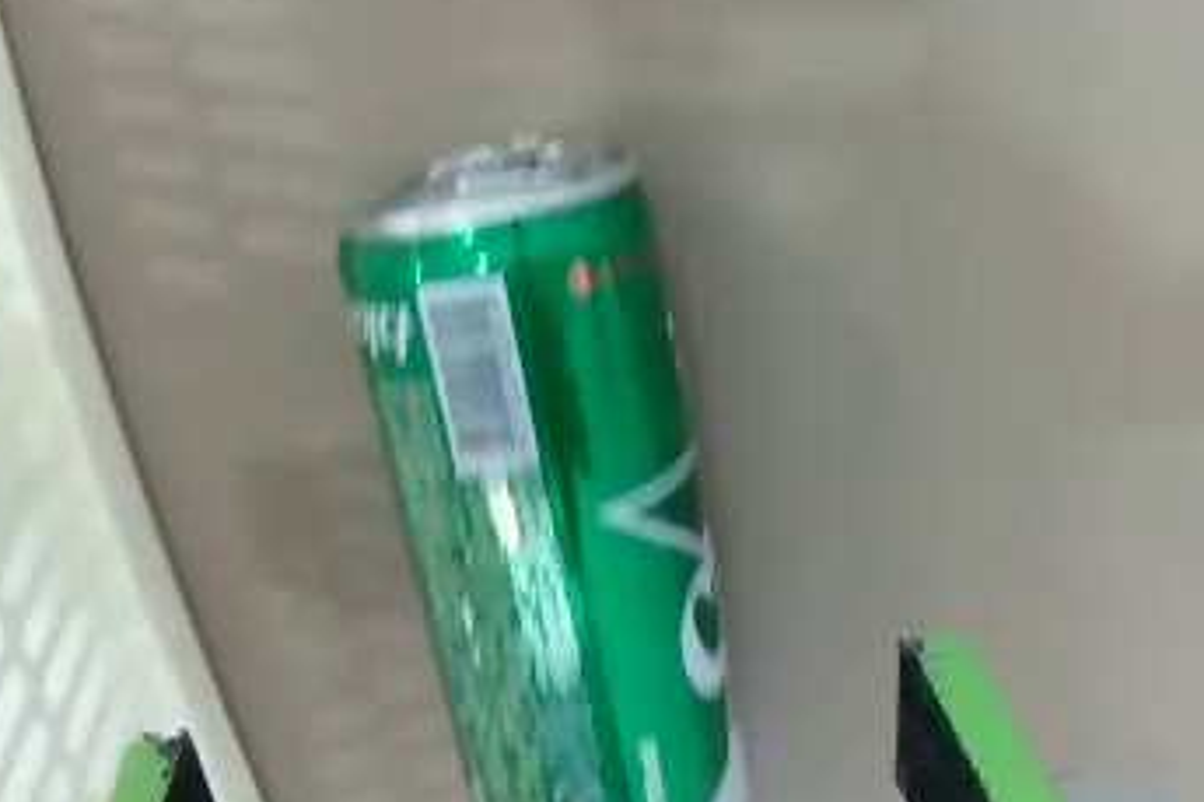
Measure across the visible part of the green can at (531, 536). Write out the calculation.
Real size ≈ 4.7 cm
Edge pixels: (414, 564), (700, 497)
Apparent size = √((700 − 414)² + (564 − 497)²) = 294 px
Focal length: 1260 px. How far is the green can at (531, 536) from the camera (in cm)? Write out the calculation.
Depth = focal length × real size ÷ apparent size = 1260 × 4.7 ÷ 294 = 20.1 cm
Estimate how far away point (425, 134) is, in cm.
22.2
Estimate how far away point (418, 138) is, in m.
0.222
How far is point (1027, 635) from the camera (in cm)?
23.4
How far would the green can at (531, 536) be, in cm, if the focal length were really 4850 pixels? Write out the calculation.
Depth = focal length × real size ÷ apparent size = 4850 × 4.7 ÷ 294 = 77.5 cm
